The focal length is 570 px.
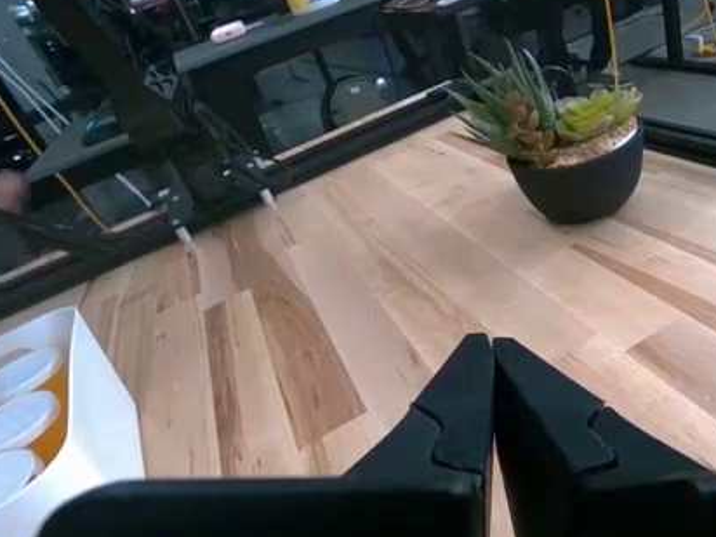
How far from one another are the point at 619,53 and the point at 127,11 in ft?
11.547

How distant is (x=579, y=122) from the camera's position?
38.1cm

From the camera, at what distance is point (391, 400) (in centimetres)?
32.7

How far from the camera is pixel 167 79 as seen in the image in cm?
67.2

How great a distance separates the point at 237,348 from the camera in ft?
1.476

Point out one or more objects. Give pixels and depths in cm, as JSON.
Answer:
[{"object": "green plant", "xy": [560, 129], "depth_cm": 38.8}]

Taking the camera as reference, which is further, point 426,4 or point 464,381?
point 426,4

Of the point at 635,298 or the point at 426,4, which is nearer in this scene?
the point at 635,298

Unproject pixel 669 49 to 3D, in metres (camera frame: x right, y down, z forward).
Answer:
(1.759, -1.242, 2.925)

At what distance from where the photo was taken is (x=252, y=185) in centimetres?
72.4

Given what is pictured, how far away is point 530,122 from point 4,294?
2.101ft

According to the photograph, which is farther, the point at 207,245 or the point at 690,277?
the point at 207,245

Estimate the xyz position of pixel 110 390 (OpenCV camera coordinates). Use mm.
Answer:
(-156, 78, 387)

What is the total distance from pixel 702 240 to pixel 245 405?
0.315 metres

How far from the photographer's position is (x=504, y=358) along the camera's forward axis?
90 millimetres

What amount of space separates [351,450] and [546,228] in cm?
22.8

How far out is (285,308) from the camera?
0.474 meters

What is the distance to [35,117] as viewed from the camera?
3.382m
